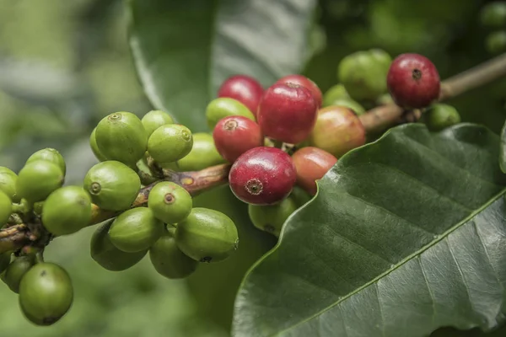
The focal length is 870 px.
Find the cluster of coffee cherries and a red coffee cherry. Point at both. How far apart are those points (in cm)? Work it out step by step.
Cluster of coffee cherries: pixel (309, 127), depth ≈ 21.8 cm
Red coffee cherry: pixel (262, 176), depth ≈ 20.0 cm
Difference in the image plane ≈ 1.7 cm
Depth difference = 21.8 − 20.0 = 1.8 cm
Total distance = √(difference in the image plane² + depth difference²) = √(1.7² + 1.8²) = 2.5 cm
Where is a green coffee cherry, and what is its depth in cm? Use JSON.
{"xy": [45, 293], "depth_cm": 18.4}
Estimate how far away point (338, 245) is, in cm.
20.4
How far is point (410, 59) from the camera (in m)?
0.231
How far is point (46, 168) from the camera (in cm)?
18.7
